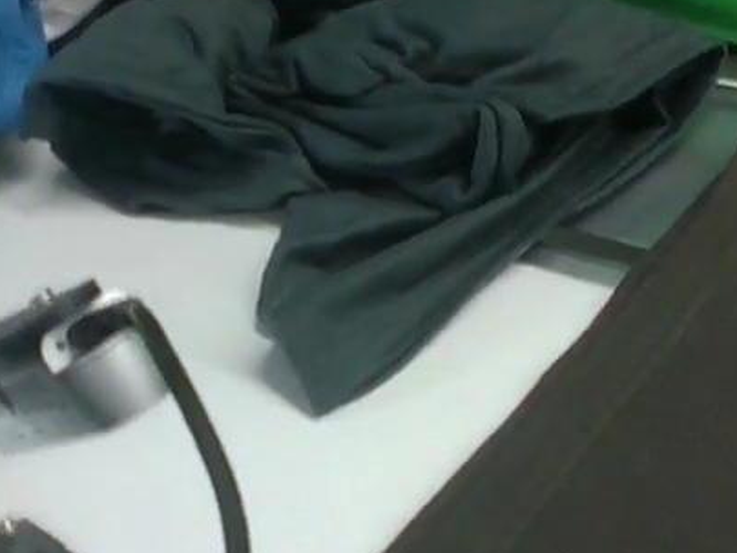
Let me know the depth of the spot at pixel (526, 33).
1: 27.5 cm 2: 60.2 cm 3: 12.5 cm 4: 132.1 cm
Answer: 2
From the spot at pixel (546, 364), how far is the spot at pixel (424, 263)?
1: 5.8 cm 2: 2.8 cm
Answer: 1
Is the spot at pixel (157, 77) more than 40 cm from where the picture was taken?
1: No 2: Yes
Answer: 2
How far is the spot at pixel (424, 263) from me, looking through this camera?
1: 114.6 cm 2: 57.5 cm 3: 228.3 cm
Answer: 2
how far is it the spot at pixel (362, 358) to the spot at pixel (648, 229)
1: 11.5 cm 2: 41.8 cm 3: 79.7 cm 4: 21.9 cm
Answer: 1
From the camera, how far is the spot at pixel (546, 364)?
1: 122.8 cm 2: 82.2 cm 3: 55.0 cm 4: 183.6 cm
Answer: 3
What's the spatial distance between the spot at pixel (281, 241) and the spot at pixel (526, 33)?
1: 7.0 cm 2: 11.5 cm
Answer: 2
